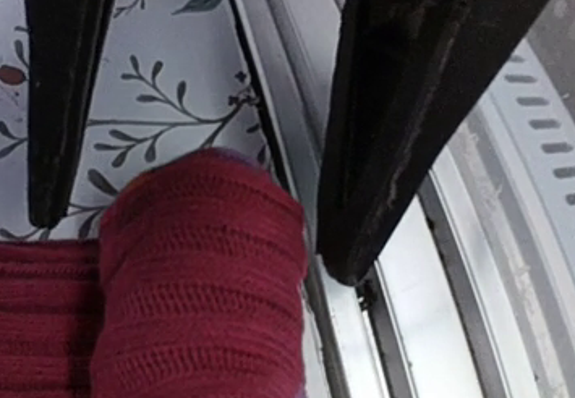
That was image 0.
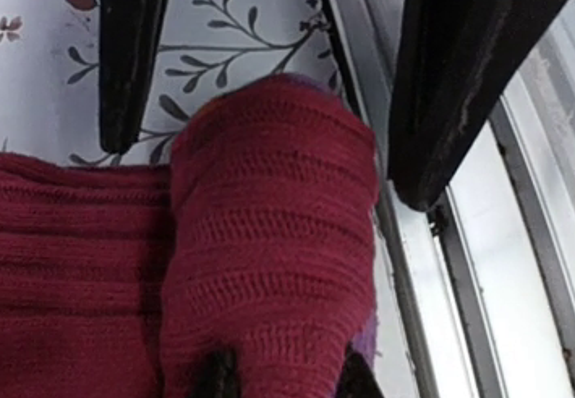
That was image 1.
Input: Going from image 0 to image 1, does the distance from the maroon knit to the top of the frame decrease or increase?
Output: Decrease
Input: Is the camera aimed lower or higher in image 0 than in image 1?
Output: Higher
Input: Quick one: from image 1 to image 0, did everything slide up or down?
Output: Down
